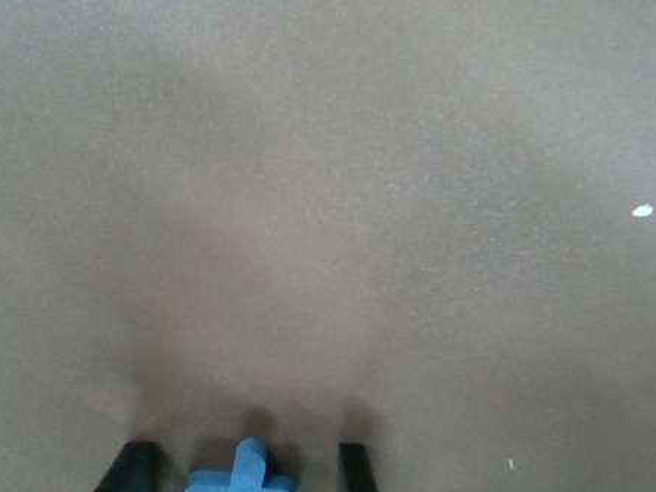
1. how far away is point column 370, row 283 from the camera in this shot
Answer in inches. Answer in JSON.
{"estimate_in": 5.8}
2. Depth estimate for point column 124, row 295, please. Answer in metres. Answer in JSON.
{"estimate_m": 0.140}
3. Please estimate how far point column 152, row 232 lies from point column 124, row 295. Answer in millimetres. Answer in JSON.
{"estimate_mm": 18}
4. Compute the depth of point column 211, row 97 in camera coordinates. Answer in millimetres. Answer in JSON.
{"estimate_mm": 137}
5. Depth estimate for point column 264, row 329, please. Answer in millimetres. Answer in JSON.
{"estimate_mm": 145}
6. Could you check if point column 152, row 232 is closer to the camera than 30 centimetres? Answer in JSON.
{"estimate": true}
